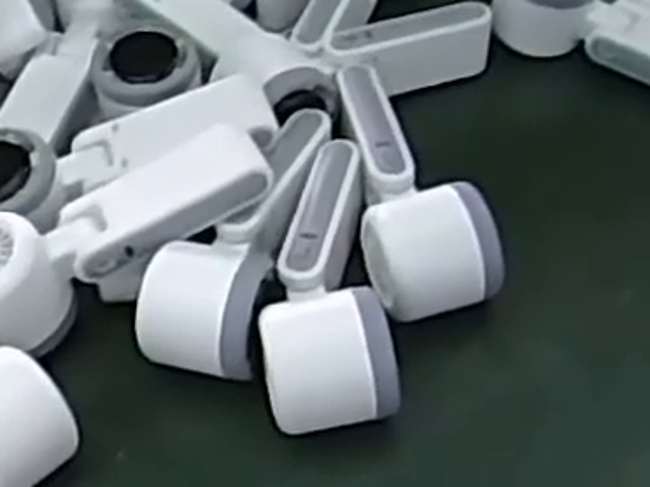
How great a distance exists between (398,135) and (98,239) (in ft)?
0.538

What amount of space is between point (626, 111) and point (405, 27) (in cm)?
13.9

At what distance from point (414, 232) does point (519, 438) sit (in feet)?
0.345

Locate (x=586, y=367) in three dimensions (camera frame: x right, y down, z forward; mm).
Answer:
(127, 60, 601)

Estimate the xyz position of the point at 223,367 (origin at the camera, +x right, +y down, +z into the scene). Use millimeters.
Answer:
(-45, 55, 546)

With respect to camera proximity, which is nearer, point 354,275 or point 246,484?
point 246,484

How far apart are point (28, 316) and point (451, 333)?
0.659 ft

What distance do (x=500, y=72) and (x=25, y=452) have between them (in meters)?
0.372

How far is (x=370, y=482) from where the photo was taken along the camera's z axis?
1.803 ft

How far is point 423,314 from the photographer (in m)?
0.573

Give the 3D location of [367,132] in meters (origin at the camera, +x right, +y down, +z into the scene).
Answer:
(0.022, -0.058, 0.631)

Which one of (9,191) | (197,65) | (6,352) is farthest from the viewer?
(197,65)

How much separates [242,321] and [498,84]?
270mm

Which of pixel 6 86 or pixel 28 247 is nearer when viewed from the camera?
pixel 28 247

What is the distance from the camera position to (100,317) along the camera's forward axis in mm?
590

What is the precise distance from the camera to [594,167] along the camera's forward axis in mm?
711

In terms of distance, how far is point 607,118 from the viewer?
0.715m

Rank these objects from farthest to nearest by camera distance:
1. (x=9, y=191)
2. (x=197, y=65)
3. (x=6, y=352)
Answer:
(x=197, y=65) > (x=9, y=191) > (x=6, y=352)

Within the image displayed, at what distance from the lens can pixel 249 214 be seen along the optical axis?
0.585 m

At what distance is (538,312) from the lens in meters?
0.634

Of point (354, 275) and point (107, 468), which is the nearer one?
point (107, 468)

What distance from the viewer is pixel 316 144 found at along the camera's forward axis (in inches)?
24.93

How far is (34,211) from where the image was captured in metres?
0.588
